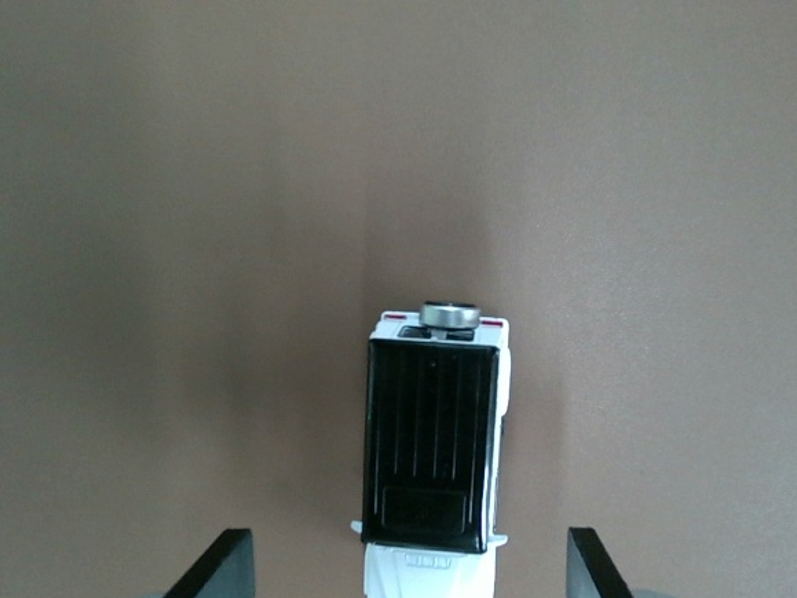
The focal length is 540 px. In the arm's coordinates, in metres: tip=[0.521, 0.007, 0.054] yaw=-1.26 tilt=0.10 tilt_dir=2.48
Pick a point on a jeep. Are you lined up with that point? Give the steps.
Jeep: at (434, 476)
Spot straight below the gripper: (416, 519)
Error right in the image ≈ 0.006 m
Error up in the image ≈ 0.015 m
Image right, in the arm's axes = (cos(yaw), sin(yaw)) = (cos(-1.26), sin(-1.26)) = (0.306, -0.952)
Image up, in the arm's axes = (-sin(yaw), cos(yaw)) = (0.952, 0.306)
Move = error right × image right + error up × image up = 0.006 × (0.306, -0.952) + 0.015 × (0.952, 0.306) = (0.016, -0.001) m
Target = tip + move = (0.521, 0.007) + (0.016, -0.001) = (0.537, 0.006) m
Distance to move = √(0.016² + (-0.001)²) = 0.016 m
Lined up (within 0.02 m)? 0.016 < 0.02, so yes
